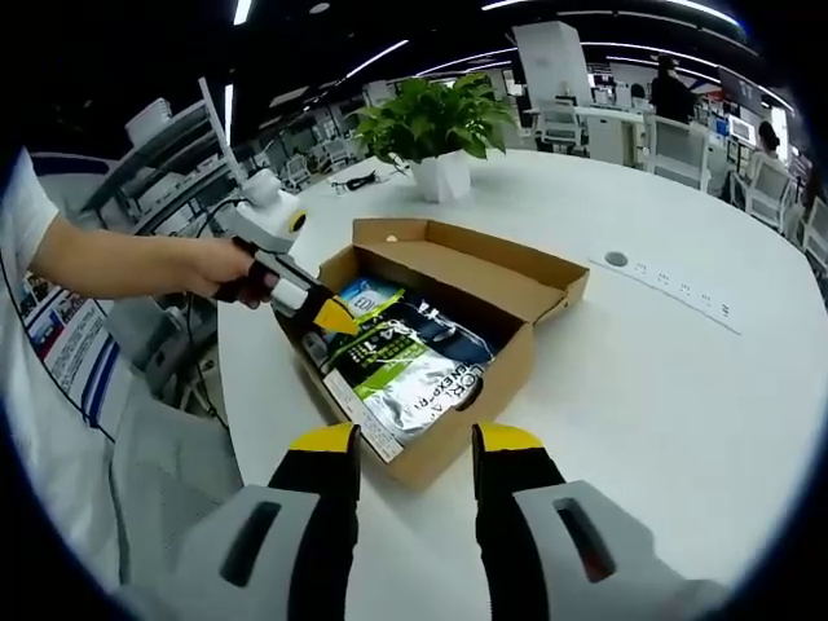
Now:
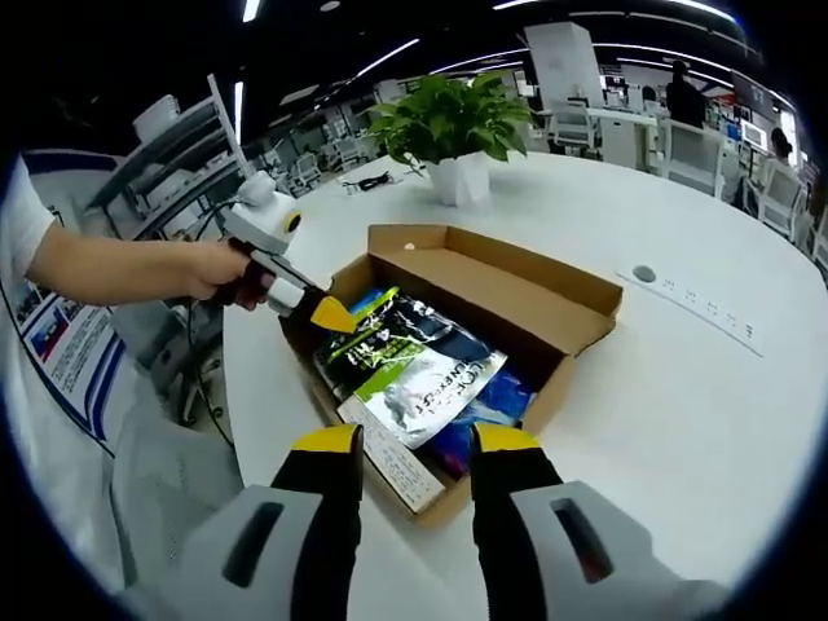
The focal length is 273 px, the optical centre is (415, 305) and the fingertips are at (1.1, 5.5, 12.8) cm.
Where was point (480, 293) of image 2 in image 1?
[453, 276]
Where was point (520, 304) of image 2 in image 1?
[490, 285]
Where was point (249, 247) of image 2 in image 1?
[253, 247]
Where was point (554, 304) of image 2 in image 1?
[522, 285]
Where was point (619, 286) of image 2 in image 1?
[585, 267]
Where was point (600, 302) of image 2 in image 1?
[565, 281]
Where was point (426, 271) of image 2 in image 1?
[406, 259]
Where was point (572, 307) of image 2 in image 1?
[540, 288]
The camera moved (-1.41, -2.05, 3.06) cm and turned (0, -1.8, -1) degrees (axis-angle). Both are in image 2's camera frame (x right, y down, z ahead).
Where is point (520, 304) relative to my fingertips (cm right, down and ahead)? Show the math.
Same point in image 1: (490, 285)
Lens distortion: too large to triangulate
Estimated depth ≈ 25.6 cm
Right of the camera ≈ 10.4 cm
Down from the camera ≈ -0.1 cm
From the fingertips = (right, down, depth) − fingertips = (10.4, -0.1, 25.6) − (1.1, 5.5, 12.8) = (9.3, -5.6, 12.8) cm
Between the fingers? no
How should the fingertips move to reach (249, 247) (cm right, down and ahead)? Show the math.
Same point in image 1: (253, 247)
Lens distortion: too large to triangulate
Estimated depth ≈ 23.9 cm
Right of the camera ≈ -17.2 cm
Down from the camera ≈ -6.0 cm
From the fingertips = (right, down, depth) − fingertips = (-17.2, -6.0, 23.9) − (1.1, 5.5, 12.8) = (-18.3, -11.5, 11.1) cm
Between the fingers? no
